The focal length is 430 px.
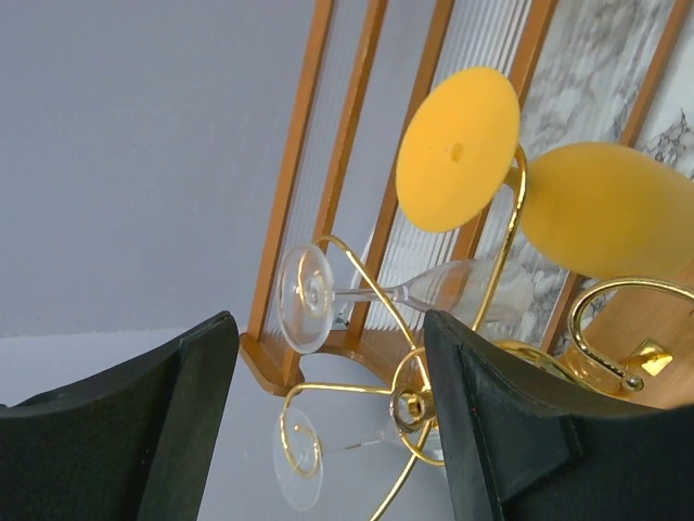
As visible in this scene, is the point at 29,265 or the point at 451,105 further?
the point at 29,265

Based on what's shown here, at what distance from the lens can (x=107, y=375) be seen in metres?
0.089

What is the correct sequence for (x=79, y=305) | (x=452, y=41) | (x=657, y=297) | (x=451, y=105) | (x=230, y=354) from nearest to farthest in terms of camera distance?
(x=230, y=354) < (x=451, y=105) < (x=657, y=297) < (x=452, y=41) < (x=79, y=305)

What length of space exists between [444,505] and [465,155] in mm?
570

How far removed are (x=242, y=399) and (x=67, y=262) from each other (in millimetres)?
301

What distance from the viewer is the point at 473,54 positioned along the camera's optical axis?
0.466 meters

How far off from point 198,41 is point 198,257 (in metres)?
0.298

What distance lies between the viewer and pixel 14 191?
480mm

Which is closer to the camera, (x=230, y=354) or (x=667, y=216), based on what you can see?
(x=230, y=354)

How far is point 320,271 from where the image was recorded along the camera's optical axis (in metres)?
0.258

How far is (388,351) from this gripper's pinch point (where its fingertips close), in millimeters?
378

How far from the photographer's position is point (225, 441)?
55.8 centimetres

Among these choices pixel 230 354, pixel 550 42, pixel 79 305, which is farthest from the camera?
pixel 79 305

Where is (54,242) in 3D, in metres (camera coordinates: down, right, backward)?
(-0.030, -0.374, -0.530)

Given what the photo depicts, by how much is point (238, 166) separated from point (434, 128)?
17.18 inches

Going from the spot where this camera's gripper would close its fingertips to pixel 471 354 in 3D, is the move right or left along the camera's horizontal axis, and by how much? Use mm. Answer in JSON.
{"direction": "right", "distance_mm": 35}

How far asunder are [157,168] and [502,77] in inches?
19.00

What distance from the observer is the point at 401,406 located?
200 mm

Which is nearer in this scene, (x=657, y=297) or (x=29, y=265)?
(x=657, y=297)

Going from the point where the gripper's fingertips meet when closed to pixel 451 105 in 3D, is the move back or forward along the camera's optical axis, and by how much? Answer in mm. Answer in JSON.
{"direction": "forward", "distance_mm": 48}

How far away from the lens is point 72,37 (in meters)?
0.426

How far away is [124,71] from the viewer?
46.2cm

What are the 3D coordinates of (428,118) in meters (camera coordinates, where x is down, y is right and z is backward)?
(-0.073, 0.038, -0.209)

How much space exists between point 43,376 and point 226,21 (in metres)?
0.491

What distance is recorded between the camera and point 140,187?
543 millimetres

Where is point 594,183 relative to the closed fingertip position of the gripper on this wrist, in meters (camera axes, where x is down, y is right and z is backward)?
(-0.061, 0.134, -0.070)

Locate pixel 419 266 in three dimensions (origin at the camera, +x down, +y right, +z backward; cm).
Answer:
(0.0, 10.4, -65.3)
